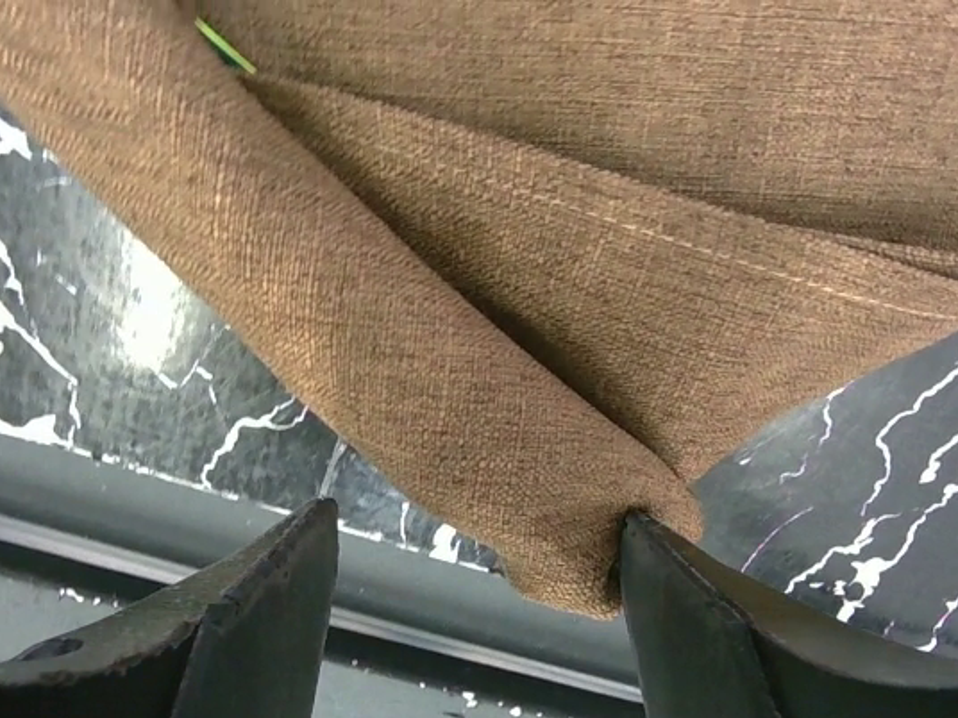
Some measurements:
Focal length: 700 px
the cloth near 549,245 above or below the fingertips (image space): above
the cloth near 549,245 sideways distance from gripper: right by 1.5 cm
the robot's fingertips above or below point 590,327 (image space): below
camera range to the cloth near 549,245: 12.6 cm
